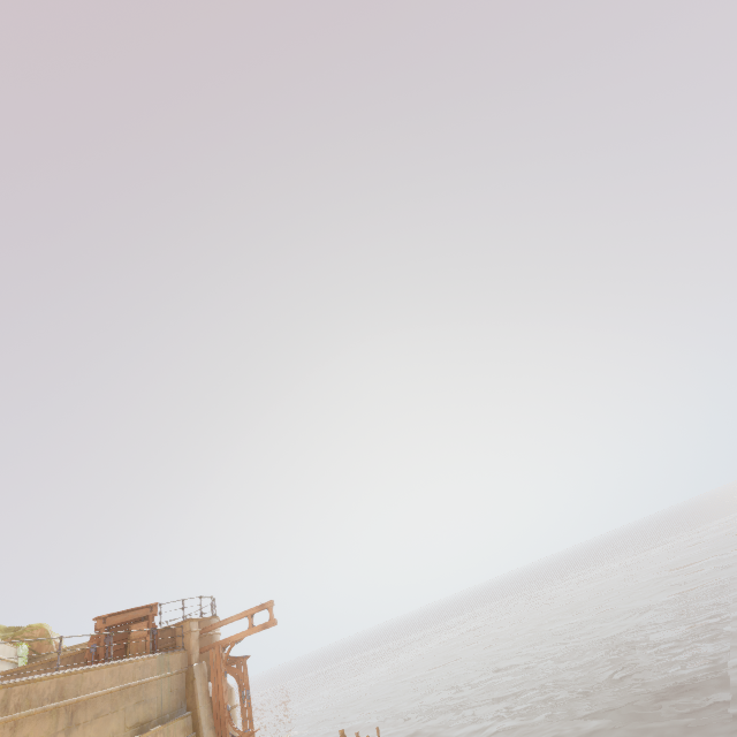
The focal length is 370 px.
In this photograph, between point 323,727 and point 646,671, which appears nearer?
point 646,671

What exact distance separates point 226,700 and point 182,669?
255 cm

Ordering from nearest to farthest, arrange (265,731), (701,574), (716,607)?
1. (716,607)
2. (701,574)
3. (265,731)

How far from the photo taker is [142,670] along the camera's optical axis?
13141mm

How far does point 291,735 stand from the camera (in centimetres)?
3831

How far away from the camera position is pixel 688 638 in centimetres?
2222

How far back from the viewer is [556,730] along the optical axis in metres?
17.4

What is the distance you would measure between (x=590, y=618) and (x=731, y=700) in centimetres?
2882

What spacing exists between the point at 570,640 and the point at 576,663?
8.32m

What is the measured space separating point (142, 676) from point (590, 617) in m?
43.3

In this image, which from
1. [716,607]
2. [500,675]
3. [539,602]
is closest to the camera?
[716,607]

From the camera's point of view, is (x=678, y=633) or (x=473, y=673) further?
(x=473, y=673)

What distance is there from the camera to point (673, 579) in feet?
134

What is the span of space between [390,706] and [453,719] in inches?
559

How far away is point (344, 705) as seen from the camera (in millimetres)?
45469

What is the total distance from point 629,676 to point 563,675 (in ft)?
19.0

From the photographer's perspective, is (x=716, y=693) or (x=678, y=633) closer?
(x=716, y=693)

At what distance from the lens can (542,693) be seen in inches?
898

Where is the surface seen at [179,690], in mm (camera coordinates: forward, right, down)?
(14594, -7502, 12747)

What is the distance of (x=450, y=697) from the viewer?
99.2ft

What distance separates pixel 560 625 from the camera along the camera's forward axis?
40.8 m

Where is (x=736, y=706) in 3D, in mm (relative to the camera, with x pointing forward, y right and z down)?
(13734, 13713, 12597)

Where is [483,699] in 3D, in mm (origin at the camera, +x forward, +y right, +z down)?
(26344, 8191, 23668)
